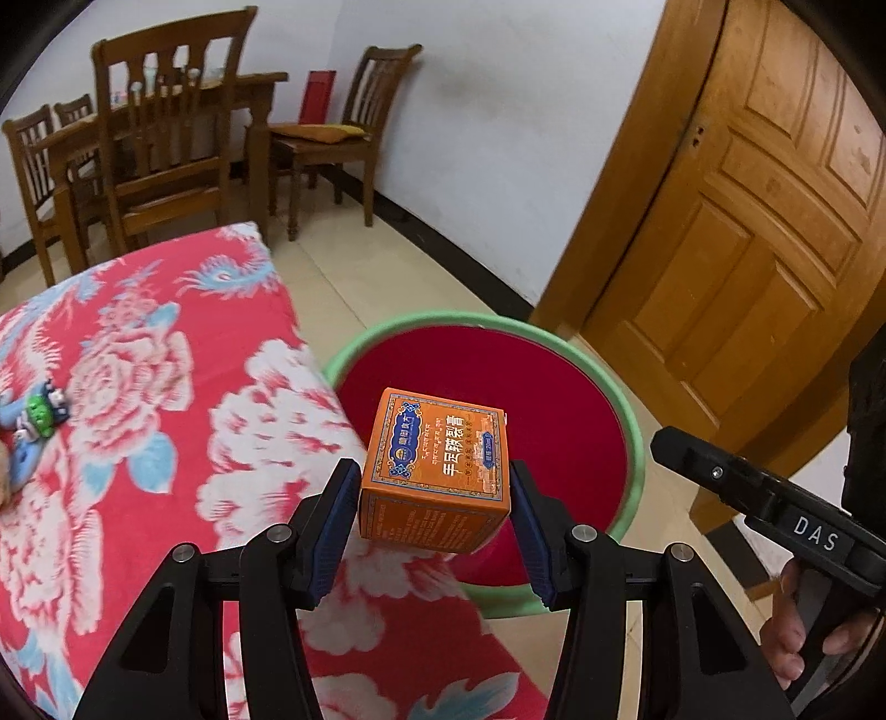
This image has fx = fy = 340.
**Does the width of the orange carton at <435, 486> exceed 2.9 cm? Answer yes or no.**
Yes

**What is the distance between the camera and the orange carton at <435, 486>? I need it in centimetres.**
10.1 cm

